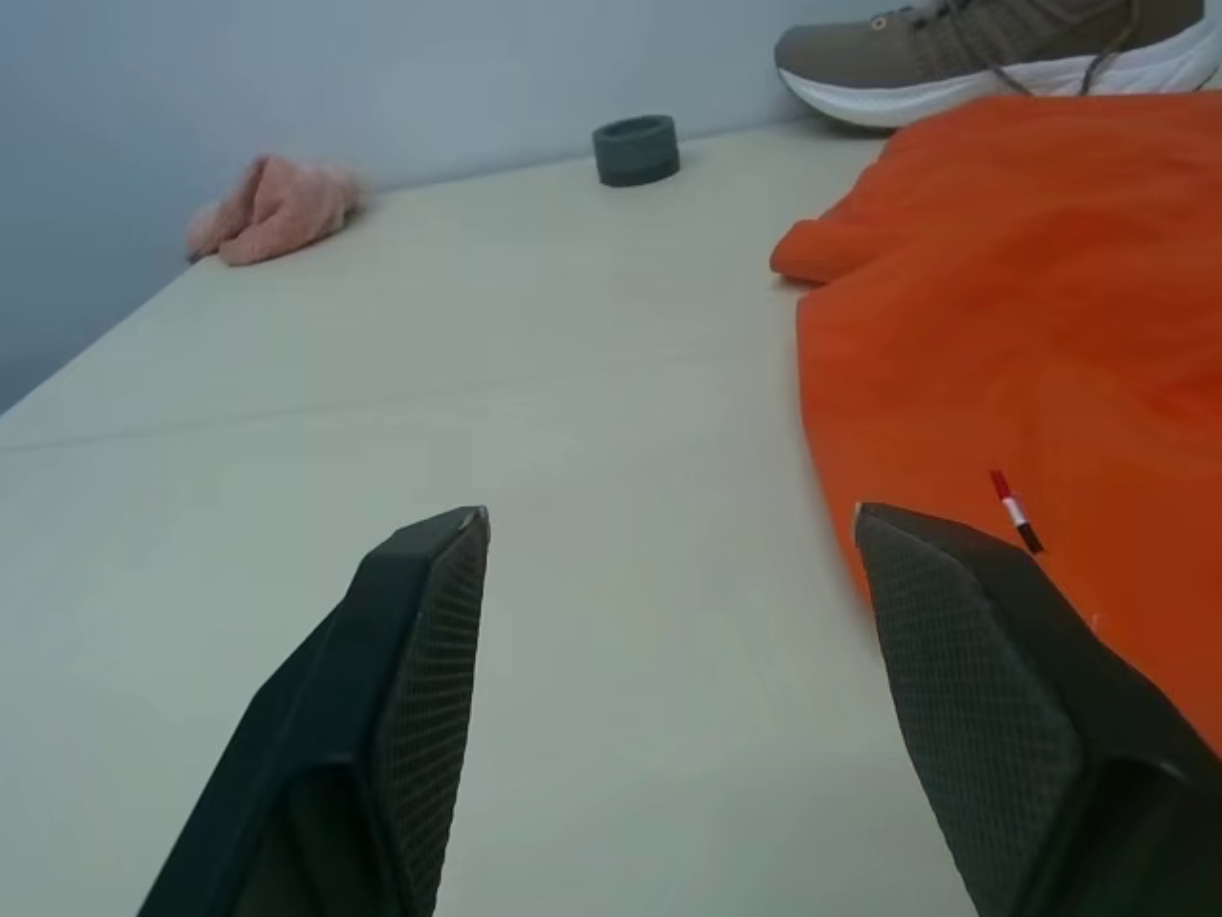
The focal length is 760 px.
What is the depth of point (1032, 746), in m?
0.062
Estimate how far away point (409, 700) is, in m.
0.068
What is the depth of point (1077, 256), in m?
0.260
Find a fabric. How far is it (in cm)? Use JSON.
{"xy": [287, 205], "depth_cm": 58.4}
